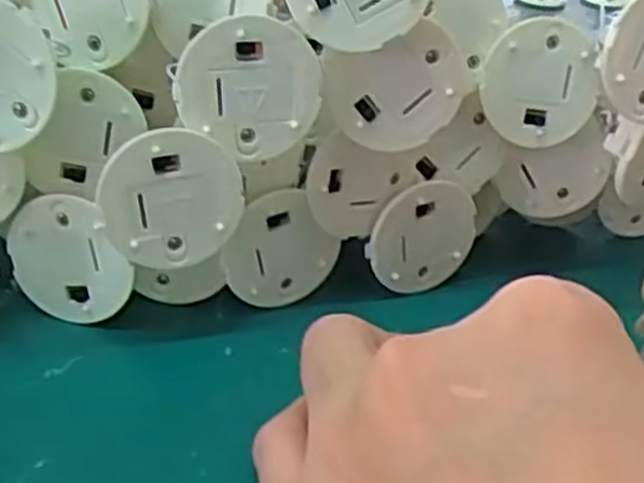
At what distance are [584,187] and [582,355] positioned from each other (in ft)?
0.47

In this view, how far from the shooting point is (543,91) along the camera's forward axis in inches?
10.30

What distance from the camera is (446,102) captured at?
0.790ft

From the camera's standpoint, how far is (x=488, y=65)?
0.26 m

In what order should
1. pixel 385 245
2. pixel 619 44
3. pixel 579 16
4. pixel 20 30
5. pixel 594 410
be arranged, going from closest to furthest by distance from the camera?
1. pixel 594 410
2. pixel 20 30
3. pixel 619 44
4. pixel 385 245
5. pixel 579 16

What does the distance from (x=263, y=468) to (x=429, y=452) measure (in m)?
0.05

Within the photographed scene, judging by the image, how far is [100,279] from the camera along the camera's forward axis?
243mm

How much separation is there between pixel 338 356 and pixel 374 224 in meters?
0.08

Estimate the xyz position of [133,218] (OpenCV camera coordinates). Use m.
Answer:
(-0.051, -0.006, 0.226)

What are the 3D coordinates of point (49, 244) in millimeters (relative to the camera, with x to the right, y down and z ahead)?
(-79, 1, 243)

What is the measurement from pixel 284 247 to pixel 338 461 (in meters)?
0.10

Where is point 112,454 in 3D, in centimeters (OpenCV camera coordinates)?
(-5.2, 5.3, 20.8)

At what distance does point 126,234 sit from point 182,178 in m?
0.02

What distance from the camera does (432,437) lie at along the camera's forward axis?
0.15 metres

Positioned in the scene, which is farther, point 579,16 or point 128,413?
point 579,16

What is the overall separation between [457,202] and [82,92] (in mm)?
120

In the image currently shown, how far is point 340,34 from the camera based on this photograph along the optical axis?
0.23 meters

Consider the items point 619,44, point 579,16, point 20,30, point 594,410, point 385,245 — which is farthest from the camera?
point 579,16

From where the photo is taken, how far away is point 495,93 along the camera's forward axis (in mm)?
259

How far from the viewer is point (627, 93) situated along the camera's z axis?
0.781ft

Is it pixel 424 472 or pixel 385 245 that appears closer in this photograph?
pixel 424 472

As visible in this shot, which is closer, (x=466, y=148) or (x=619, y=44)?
(x=619, y=44)

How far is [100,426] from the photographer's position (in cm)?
21.6
